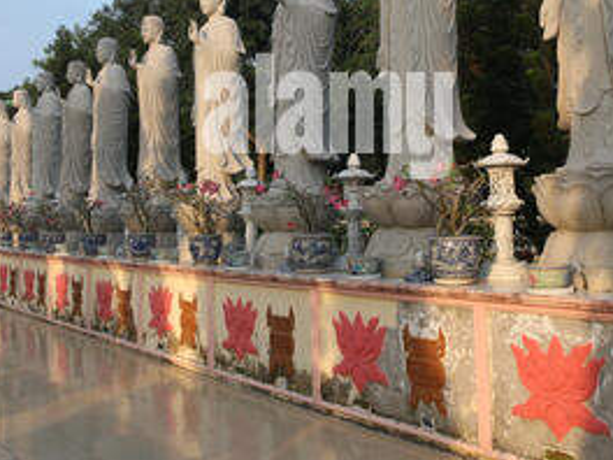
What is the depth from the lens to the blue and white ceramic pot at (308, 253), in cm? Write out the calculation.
Edges: (288, 253), (335, 253)
Physical size across the line of sight ≈ 28.8 cm
Size in the image = 335 − 288 = 47 px
Focal length ≈ 790 px
Depth = focal length × physical size / size in the image = 790 × 28.8 / 47 = 484.1 cm
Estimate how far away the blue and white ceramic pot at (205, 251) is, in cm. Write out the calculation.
Edges: (188, 247), (222, 247)
Physical size across the line of sight ≈ 25.3 cm
Size in the image = 222 − 188 = 34 px
Depth = focal length × physical size / size in the image = 790 × 25.3 / 34 = 587.9 cm
